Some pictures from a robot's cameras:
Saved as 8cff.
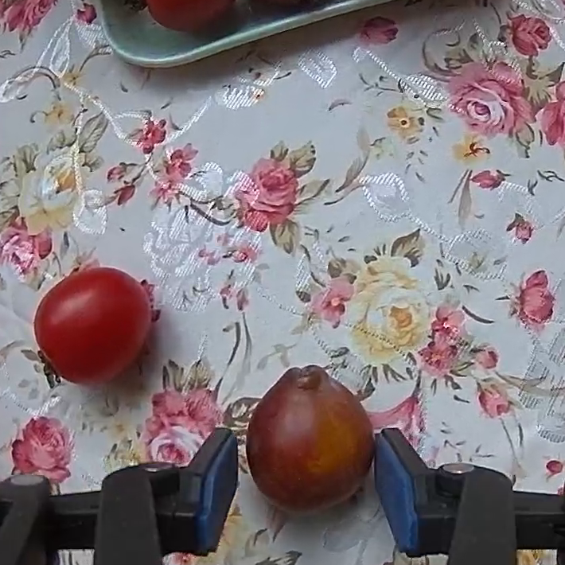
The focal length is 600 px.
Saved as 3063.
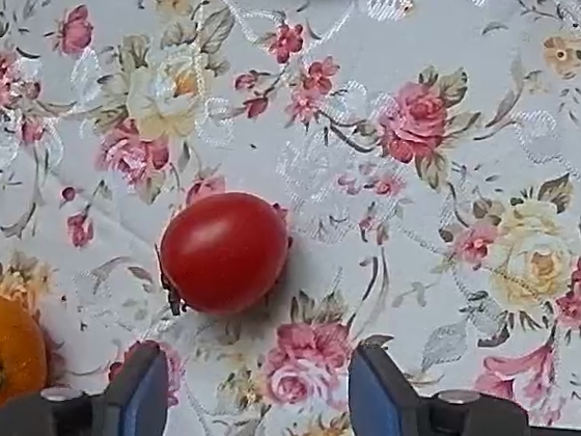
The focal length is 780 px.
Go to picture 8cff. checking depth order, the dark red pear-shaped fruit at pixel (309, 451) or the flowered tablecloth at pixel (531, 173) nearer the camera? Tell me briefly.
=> Should be the dark red pear-shaped fruit.
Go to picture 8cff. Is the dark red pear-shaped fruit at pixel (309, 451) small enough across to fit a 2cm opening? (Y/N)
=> N
